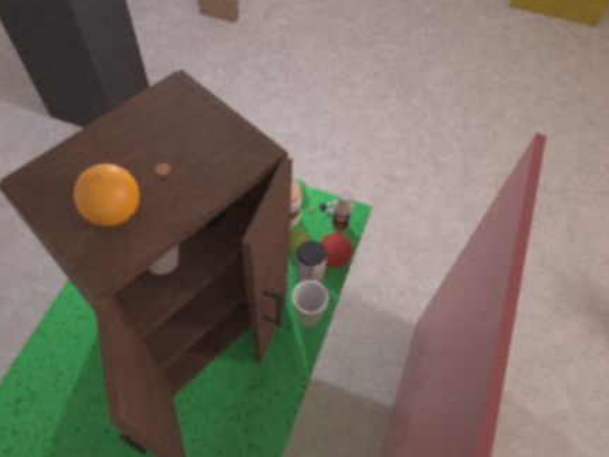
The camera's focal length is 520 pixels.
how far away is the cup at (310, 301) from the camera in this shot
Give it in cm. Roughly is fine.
Approx. 117 cm.

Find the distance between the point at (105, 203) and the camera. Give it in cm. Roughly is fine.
Approx. 63 cm.

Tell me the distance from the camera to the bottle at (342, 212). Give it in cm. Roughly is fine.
Approx. 122 cm.

